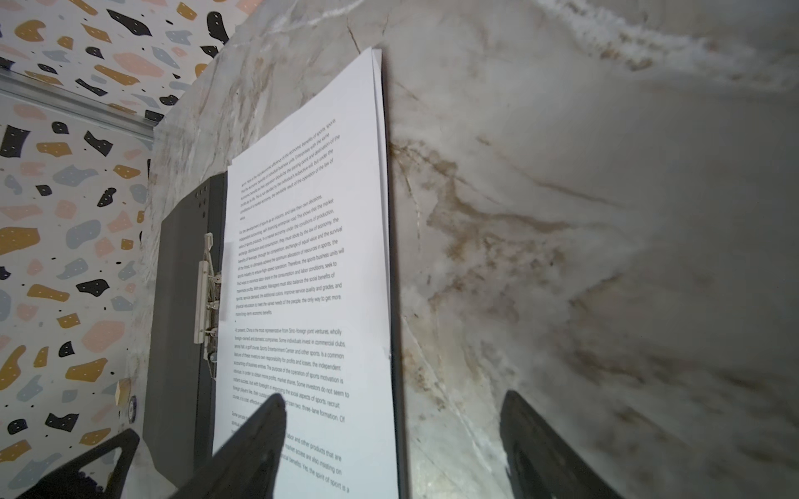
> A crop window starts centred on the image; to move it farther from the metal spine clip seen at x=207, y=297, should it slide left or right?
Right
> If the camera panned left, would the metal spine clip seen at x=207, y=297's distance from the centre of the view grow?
No
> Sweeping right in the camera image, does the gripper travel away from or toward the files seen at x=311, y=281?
Away from
